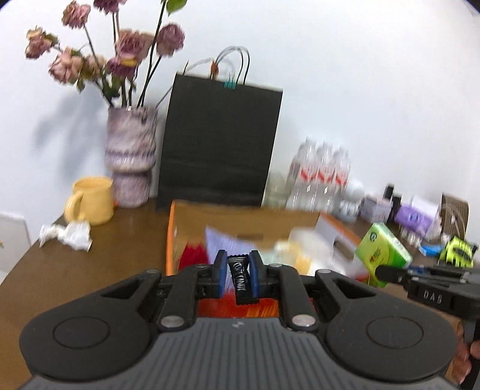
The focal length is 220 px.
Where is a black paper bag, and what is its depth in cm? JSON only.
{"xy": [219, 144], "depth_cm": 50.3}
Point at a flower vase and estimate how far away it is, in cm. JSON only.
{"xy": [130, 162], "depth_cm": 46.5}
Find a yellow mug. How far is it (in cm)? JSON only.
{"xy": [90, 204], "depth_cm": 38.7}
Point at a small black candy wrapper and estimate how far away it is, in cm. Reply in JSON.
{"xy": [241, 280], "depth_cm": 11.8}
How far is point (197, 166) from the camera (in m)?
0.510
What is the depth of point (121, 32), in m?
0.280
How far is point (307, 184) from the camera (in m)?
0.646
